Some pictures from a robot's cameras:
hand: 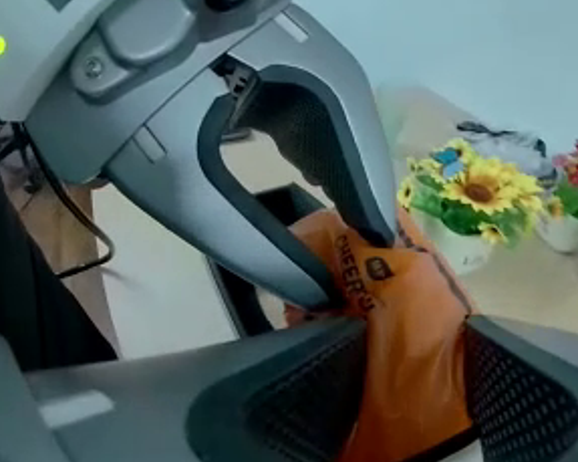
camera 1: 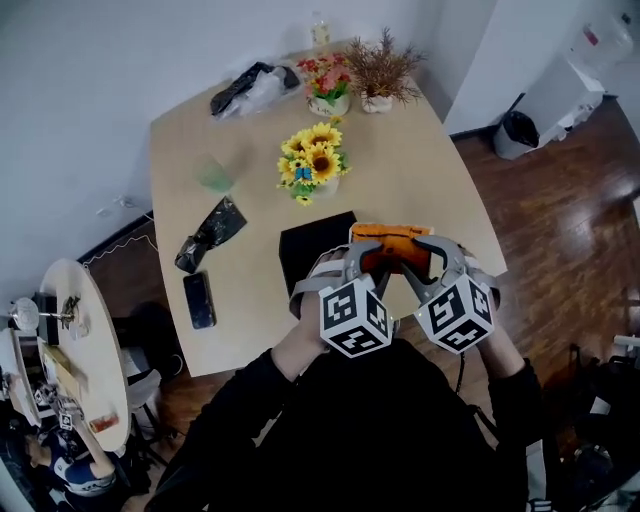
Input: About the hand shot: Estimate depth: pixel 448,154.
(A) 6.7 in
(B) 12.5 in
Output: (B) 12.5 in
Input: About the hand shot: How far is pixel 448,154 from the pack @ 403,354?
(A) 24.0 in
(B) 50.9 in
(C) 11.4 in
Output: (C) 11.4 in
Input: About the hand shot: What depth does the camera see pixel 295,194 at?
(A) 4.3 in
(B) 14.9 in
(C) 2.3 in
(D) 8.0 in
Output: (B) 14.9 in
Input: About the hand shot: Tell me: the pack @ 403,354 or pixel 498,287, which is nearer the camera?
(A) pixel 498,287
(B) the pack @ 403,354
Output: (B) the pack @ 403,354
